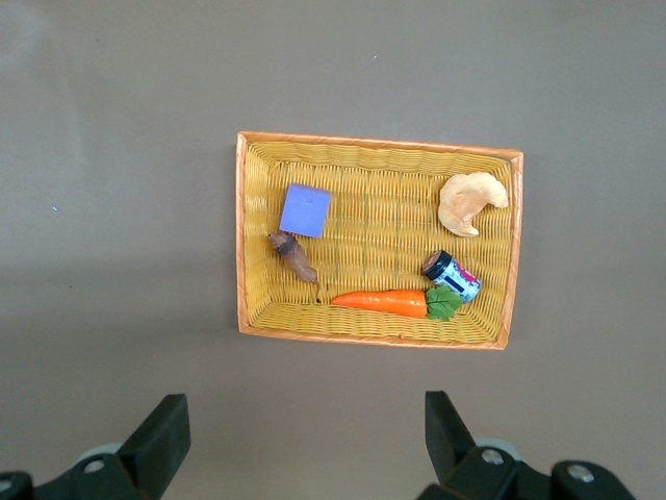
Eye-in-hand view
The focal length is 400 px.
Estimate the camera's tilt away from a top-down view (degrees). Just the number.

7

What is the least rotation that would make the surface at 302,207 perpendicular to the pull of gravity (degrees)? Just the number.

4

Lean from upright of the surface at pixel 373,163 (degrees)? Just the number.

27

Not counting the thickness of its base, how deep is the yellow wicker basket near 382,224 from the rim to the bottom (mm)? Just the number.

65

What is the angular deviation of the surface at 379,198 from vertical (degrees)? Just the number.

87

